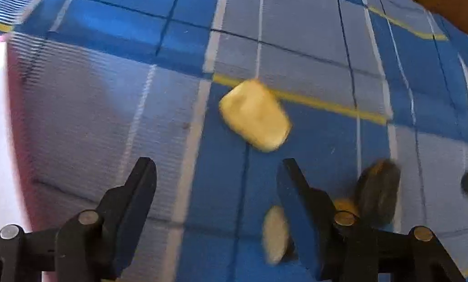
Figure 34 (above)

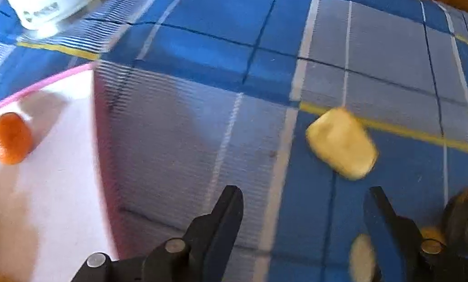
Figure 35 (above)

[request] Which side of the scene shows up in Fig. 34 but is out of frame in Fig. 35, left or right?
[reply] right
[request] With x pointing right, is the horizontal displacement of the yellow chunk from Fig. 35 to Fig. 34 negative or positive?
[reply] negative
